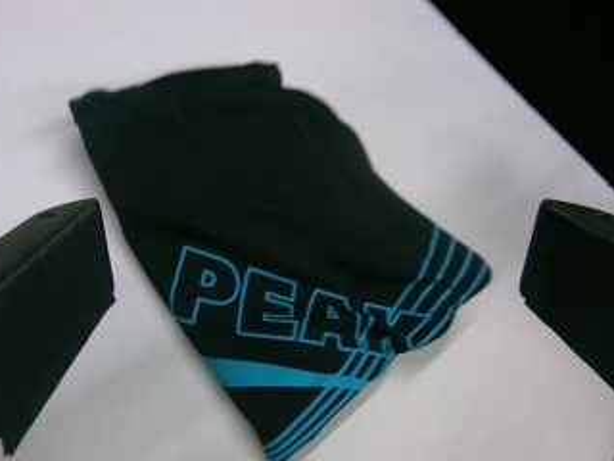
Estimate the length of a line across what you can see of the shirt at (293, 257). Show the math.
Actual size ≈ 21.4 cm
Edge pixels: (150, 82), (384, 369)
Apparent size = √((384 - 150)² + (369 - 82)²) = 370 px
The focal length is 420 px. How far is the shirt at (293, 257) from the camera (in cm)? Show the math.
Depth = focal length · actual size / apparent size = 420 · 21.4 / 370 = 24.3 cm
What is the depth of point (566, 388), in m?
0.28
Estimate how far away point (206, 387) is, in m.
0.20
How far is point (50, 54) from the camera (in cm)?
26.8
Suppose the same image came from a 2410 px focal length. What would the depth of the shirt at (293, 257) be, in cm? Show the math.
Depth = focal length · actual size / apparent size = 2410 · 21.4 / 370 = 139.4 cm
